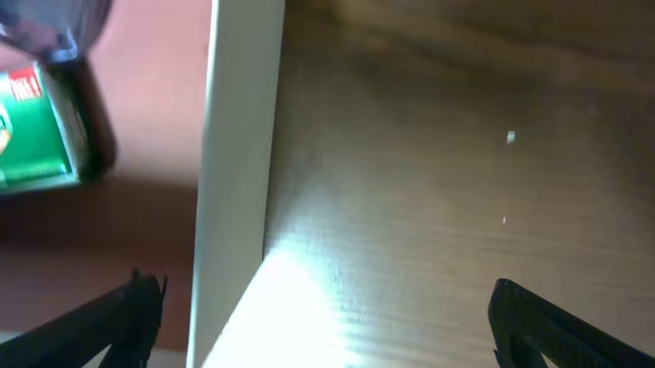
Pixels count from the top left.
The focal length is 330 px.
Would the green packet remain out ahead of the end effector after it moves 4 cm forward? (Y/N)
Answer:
Y.
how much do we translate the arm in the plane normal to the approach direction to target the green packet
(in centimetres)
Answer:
Left 13.0 cm and up 2.5 cm.
